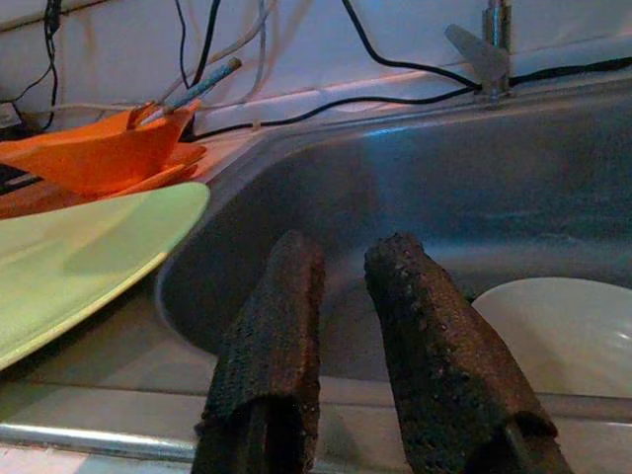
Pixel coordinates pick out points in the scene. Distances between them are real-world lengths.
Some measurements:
* **line length the spot at (47, 232) to the spot at (113, 113):** 400 millimeters.
* **the spot at (451, 246) range from camera:** 459 millimeters.
* **closest to lens, the spot at (416, 247) or the spot at (55, 91):** The spot at (416, 247).
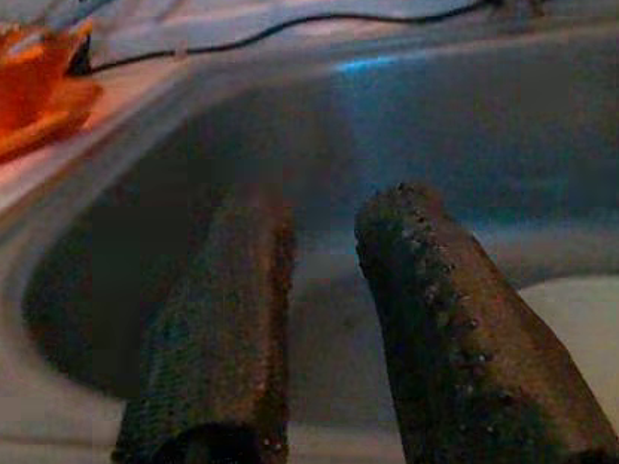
* **line length the spot at (73, 140) to the spot at (79, 238):** 125 millimeters.
* **the spot at (23, 359) range from camera:** 179 millimeters.
* **closest to lens, the spot at (457, 46) or the spot at (264, 266):** The spot at (264, 266).
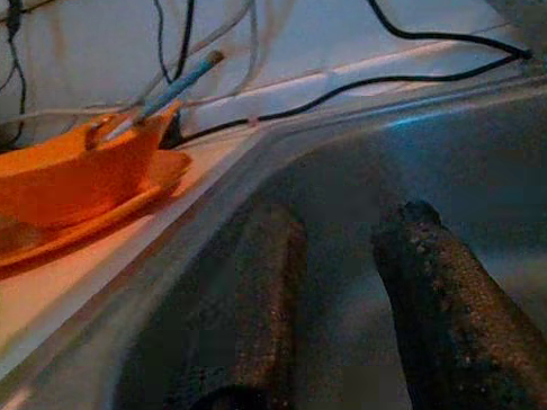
* **line length the spot at (298, 81) to the spot at (23, 203):** 292 millimeters.
* **the spot at (26, 365) range from camera:** 201 millimeters.
* **closest to lens, the spot at (122, 330) or the spot at (43, 46):** The spot at (122, 330).
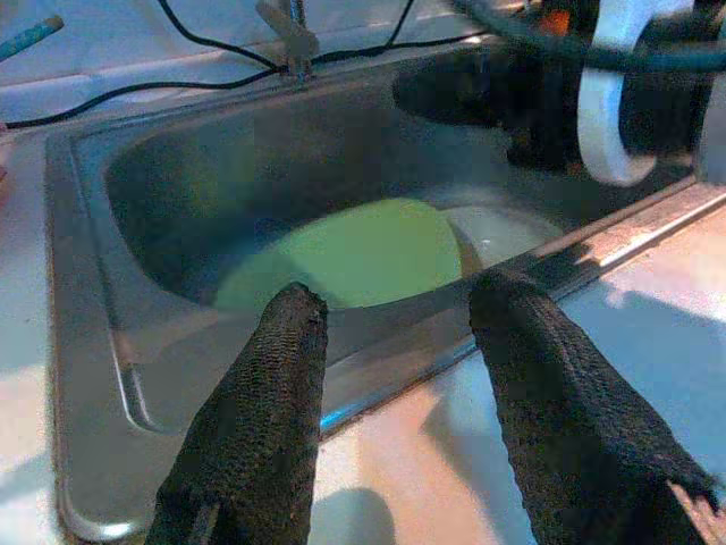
* **line length the spot at (149, 94) to the spot at (615, 494):** 506 millimeters.
* **the spot at (149, 94) range from camera:** 448 millimeters.
* **closest to lens, the spot at (549, 127) or the spot at (521, 445):** The spot at (521, 445).
